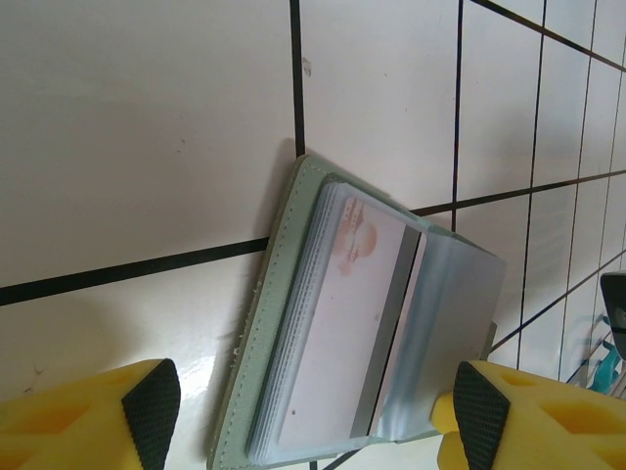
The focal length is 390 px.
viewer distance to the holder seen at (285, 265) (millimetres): 124
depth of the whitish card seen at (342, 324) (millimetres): 138
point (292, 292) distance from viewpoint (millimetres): 126
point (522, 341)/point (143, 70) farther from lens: point (522, 341)
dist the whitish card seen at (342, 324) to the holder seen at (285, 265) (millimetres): 33
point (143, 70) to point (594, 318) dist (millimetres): 498
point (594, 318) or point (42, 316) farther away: point (594, 318)
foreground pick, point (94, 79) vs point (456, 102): point (94, 79)
